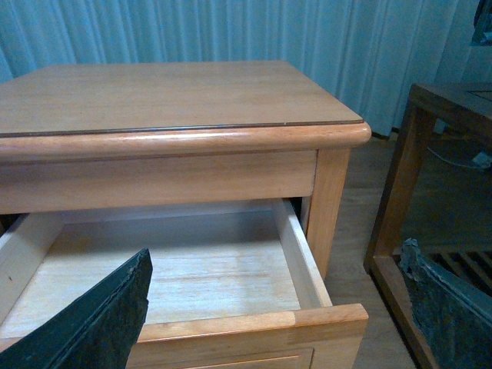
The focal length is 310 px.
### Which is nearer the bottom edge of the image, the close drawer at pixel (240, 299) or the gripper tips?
The close drawer at pixel (240, 299) is closer to the bottom edge than the gripper tips.

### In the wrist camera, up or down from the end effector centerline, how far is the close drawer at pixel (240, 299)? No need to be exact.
Around 23 cm down, I think.

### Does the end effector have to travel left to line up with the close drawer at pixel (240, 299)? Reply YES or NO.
YES

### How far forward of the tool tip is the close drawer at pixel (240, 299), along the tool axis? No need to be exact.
18 cm along the approach axis.

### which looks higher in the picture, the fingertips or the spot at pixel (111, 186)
In the picture, the spot at pixel (111, 186) appears higher than the fingertips.

